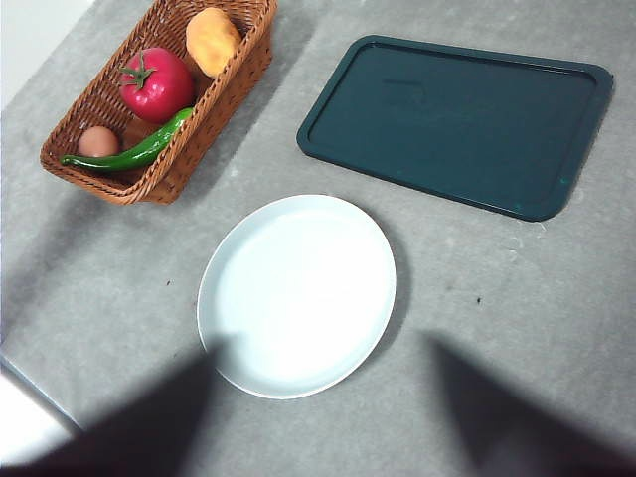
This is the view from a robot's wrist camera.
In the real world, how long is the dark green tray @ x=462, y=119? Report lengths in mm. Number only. 275
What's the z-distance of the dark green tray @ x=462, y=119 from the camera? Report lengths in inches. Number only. 17.0
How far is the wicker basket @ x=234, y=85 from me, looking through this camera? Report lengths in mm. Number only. 509
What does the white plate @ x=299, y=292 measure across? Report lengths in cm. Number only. 16.9
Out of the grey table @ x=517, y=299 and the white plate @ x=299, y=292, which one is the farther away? white plate
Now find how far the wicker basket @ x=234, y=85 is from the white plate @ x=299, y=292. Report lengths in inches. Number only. 10.1
